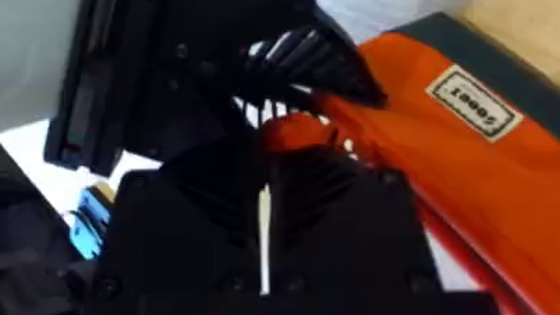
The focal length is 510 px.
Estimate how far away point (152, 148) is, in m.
0.20
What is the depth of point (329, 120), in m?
0.21
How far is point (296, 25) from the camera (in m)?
0.19
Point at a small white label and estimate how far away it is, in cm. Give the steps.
Pixel: (478, 106)
Edge pixels: (439, 76), (508, 130)
Span in pixels = √((508 - 439)² + (130 - 76)²) = 88 px
True span ≈ 3.7 cm
Distance = focal length × true span / span in pixels = 510 × 3.7 / 88 = 21.4 cm
